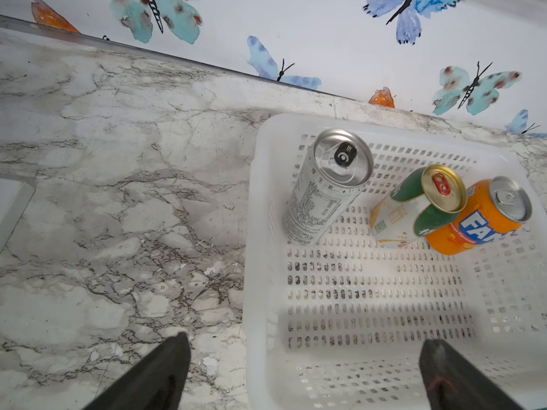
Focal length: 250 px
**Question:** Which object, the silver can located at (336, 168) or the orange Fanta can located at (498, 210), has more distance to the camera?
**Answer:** the orange Fanta can

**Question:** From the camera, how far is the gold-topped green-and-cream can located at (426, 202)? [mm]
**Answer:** 253 mm

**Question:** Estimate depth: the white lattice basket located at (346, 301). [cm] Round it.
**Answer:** 30 cm

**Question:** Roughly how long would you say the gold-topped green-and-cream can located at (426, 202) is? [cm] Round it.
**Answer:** 12 cm

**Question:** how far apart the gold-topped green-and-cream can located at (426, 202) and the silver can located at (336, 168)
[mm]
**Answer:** 114 mm

